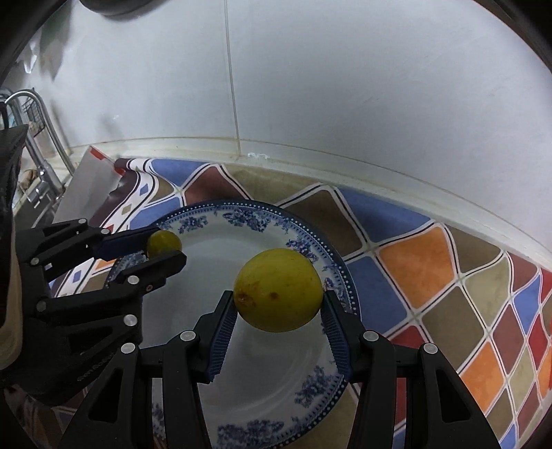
**Question:** I need the width of the larger yellow-green fruit located at column 278, row 290. (in inches) Answer in a sentence.
**Answer:** I'd put it at 1.7 inches.

**Question:** What's the z-distance of the blue-and-white patterned plate from the camera in inches? Tell me briefly.
**Answer:** Estimated at 4.5 inches.

**Question:** Please tell me the depth of the larger yellow-green fruit located at column 278, row 290 as seen from the camera. (in inches) Tell me briefly.
**Answer:** Close to 3.7 inches.

